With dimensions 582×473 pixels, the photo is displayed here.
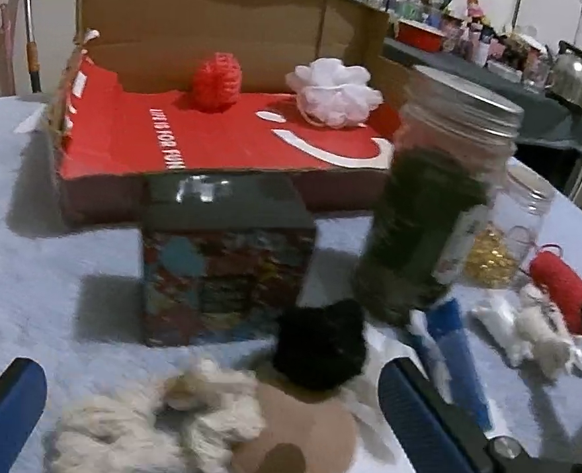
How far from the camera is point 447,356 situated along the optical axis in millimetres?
182

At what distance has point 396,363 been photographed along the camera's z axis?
10.8 centimetres

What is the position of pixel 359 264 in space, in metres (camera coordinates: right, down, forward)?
(0.040, 0.016, 0.231)

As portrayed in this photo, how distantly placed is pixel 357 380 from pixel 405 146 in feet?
0.352

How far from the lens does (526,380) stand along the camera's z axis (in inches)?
7.88

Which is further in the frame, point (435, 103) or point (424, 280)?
point (424, 280)

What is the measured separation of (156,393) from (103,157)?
0.180 meters

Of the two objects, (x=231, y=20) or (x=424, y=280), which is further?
(x=231, y=20)

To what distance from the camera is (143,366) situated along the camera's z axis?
0.160 meters

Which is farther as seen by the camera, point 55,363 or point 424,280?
point 424,280

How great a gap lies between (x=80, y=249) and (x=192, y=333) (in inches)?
3.51

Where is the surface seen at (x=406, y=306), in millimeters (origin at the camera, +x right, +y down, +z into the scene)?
(62, 36, 209)

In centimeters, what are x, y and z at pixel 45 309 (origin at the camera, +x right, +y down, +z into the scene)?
(-11.6, 3.5, 16.7)

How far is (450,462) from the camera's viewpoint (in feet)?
0.239

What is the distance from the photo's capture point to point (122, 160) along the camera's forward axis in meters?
0.281

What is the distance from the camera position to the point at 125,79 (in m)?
0.406

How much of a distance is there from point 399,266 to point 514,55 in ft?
5.738

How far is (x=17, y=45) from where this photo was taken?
99.4cm

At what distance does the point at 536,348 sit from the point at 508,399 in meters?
0.037

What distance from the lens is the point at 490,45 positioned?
4.384 feet

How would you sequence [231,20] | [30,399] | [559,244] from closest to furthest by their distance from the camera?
[30,399] → [559,244] → [231,20]

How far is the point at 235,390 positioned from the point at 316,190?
0.515 ft

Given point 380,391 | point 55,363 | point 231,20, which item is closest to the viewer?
point 380,391
